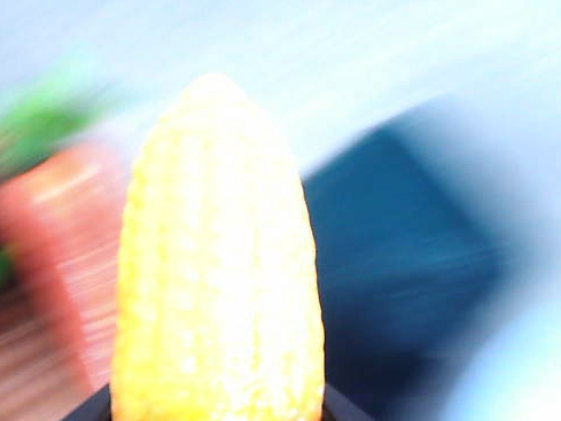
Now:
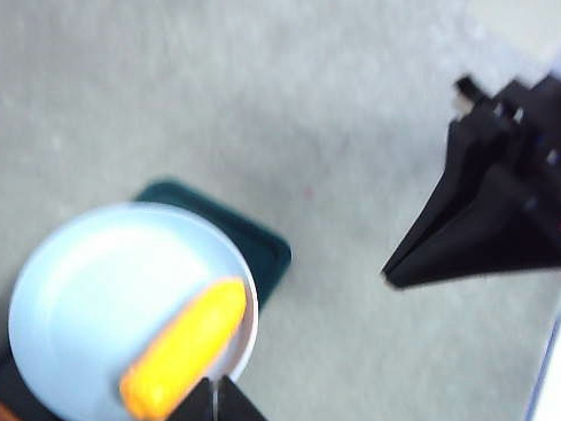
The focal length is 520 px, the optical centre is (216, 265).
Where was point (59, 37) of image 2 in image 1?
out of view
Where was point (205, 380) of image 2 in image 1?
on the gripper
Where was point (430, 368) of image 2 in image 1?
out of view
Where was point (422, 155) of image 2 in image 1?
out of view
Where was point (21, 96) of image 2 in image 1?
out of view
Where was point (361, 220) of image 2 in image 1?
out of view
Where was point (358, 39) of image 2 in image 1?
out of view
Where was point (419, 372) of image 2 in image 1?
out of view
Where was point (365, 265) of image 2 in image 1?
out of view
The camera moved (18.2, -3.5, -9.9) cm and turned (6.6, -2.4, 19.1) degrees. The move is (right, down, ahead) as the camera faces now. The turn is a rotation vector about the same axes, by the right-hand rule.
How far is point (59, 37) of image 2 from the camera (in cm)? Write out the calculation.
Same point in image 1: out of view, so can't triangulate
Estimated depth ≈ 65.1 cm
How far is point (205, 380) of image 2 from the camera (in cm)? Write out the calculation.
Same point in image 1: it moves with the camera, so can't triangulate
Estimated depth ≈ 11.8 cm
